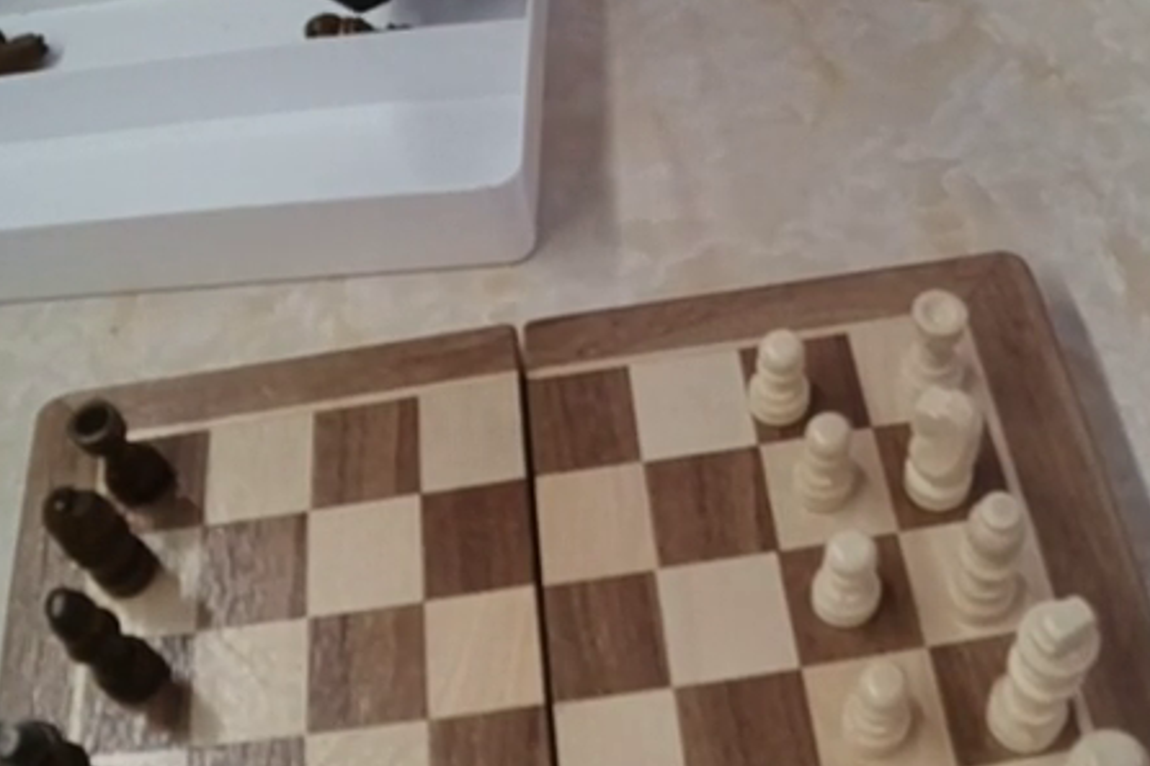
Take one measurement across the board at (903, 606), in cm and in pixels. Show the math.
Real size: about 14.3 cm
Opposite edges: (547, 640), (1140, 584)
Size in the image = sqrt((1140 - 547)^2 + (640 - 584)^2) = 596 px
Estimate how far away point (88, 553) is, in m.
0.307
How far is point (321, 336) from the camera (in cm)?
40.3
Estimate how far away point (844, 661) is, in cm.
29.6
